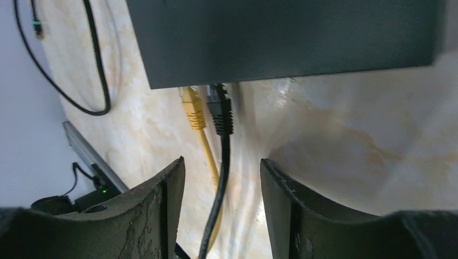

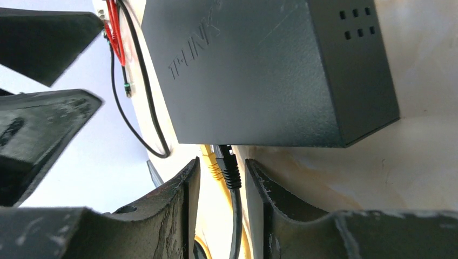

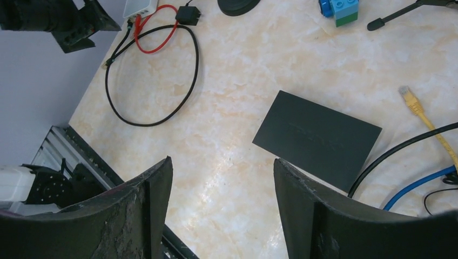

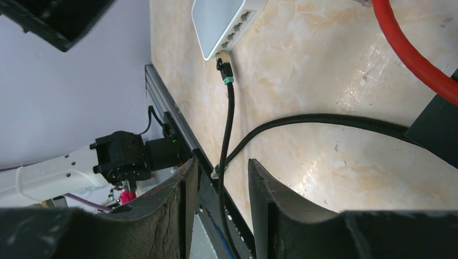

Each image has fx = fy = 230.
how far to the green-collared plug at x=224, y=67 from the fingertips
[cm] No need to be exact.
About 13 cm.
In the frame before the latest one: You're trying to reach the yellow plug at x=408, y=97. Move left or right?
Looks like right.
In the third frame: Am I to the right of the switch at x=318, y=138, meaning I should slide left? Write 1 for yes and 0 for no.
0
